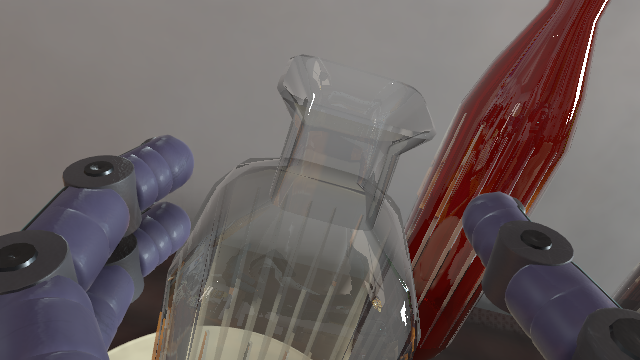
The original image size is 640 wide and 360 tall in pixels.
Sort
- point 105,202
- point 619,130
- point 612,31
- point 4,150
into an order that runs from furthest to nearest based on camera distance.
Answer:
point 4,150, point 619,130, point 612,31, point 105,202

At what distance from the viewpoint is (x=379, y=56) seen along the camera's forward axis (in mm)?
349

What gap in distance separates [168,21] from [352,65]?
0.460 feet

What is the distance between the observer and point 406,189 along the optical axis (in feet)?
1.327

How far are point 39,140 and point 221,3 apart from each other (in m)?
0.204

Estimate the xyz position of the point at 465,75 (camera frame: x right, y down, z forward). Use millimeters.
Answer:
(110, -79, 352)

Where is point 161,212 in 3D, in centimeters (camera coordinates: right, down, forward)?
(-3.1, 0.6, 9.2)

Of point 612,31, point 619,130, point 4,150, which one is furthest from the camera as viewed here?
point 4,150

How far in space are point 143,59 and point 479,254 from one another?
0.336 metres

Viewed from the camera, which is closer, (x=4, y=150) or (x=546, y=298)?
(x=546, y=298)

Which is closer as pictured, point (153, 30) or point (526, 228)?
point (526, 228)

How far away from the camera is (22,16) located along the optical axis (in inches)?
13.69

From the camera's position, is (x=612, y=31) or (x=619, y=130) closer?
(x=612, y=31)

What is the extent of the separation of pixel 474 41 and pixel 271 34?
149 millimetres

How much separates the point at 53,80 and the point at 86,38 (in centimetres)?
4.9

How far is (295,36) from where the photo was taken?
345mm

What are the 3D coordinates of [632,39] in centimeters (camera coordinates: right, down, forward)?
(22.4, -10.1, 33.3)

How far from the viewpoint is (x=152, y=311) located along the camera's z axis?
33.9 centimetres

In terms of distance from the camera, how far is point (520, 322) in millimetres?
74

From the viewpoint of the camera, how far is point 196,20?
343 mm

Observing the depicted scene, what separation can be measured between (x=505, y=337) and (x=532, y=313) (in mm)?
391

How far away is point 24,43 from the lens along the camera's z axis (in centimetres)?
35.8

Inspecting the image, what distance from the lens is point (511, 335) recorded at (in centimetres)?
42.2
